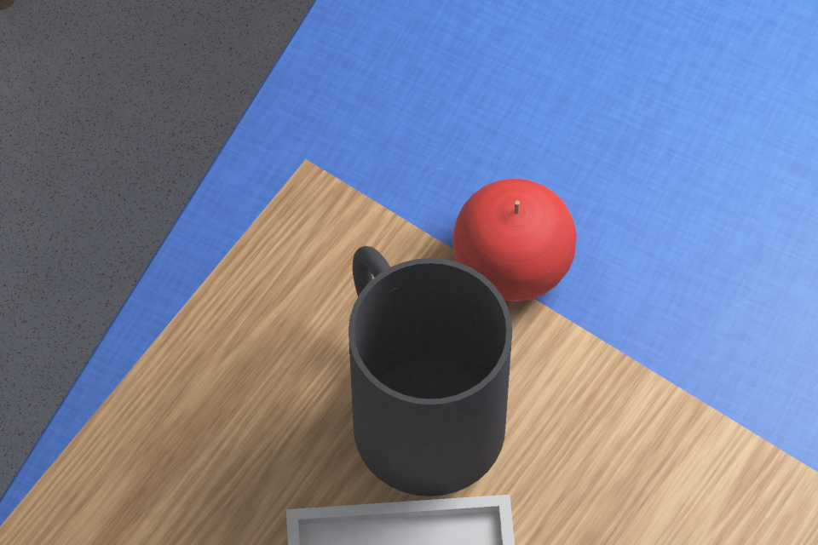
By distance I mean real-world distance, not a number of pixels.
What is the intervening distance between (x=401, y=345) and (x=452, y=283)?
73mm

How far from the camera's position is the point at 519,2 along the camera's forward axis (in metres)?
1.55

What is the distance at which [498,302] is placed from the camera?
132.7 centimetres

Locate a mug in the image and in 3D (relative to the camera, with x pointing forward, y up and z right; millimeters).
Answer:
(429, 356), at (1432, -45, 11)

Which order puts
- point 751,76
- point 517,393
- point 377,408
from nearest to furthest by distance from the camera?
1. point 377,408
2. point 517,393
3. point 751,76

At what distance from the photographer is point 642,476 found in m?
1.41

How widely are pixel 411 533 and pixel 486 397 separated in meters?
0.11

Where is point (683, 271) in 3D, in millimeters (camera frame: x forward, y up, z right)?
(1465, 1, 152)

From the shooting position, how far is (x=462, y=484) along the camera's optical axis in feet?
4.58

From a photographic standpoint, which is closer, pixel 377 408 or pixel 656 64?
pixel 377 408

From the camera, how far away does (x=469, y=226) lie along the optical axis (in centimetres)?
141.9

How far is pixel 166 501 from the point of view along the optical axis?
1.40 metres

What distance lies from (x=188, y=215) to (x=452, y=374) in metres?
0.18

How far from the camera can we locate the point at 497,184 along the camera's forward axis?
1.43 m

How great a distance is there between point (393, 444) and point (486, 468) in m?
0.07

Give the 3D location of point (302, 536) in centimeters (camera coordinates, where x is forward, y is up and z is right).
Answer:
(138.9, -13.8, -5.6)

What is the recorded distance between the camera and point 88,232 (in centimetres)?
238.0

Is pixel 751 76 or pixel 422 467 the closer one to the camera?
pixel 422 467
